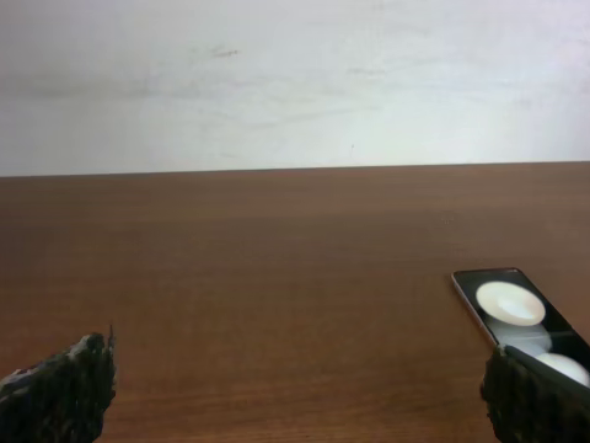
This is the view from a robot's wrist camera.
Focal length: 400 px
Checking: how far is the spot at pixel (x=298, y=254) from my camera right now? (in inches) 16.9 inches
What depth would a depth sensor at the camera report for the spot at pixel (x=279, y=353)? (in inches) 12.3 inches
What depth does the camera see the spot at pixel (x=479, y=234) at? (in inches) 18.0 inches
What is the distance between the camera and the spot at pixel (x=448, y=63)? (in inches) 22.0 inches
